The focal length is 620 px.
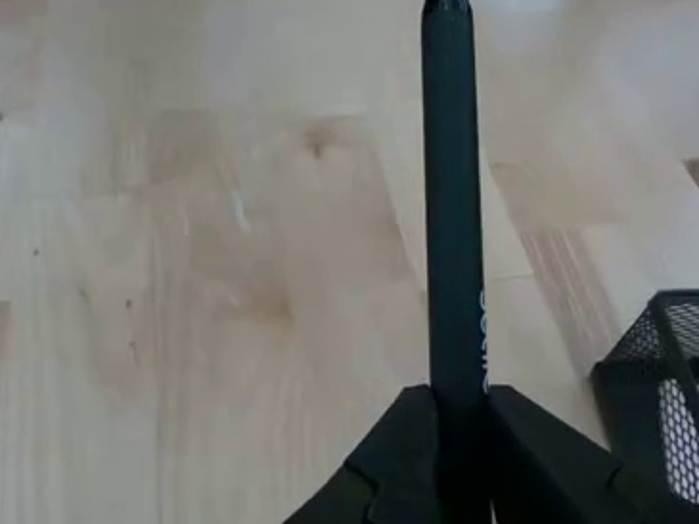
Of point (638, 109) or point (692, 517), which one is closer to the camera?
point (692, 517)

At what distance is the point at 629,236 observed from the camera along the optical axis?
0.820ft

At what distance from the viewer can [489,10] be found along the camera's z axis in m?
0.341

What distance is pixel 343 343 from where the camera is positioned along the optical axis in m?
0.214

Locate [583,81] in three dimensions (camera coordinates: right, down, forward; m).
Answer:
(0.119, -0.091, 0.310)

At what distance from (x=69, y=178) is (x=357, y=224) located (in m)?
0.113

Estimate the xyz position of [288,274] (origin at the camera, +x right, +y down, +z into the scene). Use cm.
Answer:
(-2.2, 0.5, 23.0)

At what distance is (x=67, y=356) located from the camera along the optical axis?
8.15 inches

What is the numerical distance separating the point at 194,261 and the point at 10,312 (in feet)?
0.202

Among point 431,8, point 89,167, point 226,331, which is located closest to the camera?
point 431,8

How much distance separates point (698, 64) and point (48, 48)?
326 millimetres

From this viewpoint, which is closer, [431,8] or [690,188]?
[431,8]

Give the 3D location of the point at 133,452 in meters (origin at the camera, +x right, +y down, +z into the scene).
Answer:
(-0.065, 0.058, 0.189)

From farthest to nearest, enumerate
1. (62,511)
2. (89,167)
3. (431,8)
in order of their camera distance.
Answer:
(89,167), (62,511), (431,8)

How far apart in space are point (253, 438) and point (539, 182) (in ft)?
0.528

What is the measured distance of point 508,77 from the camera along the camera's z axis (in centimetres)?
30.7

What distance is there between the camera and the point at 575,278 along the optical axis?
23.6cm

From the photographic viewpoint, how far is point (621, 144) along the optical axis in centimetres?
28.3

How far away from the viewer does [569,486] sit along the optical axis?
0.213 ft

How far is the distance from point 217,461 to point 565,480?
0.467 ft

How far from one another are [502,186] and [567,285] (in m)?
0.054

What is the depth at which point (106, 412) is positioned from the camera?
196mm
